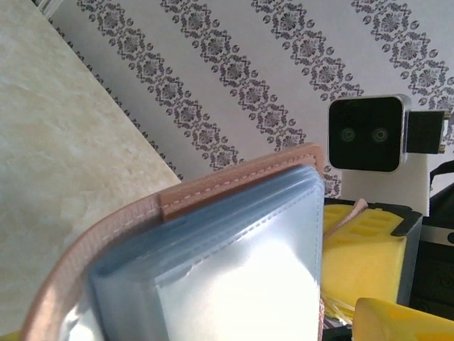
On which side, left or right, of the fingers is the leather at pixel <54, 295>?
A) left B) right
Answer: A) left
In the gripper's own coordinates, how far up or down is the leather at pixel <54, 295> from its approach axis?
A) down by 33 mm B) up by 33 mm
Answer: B) up by 33 mm
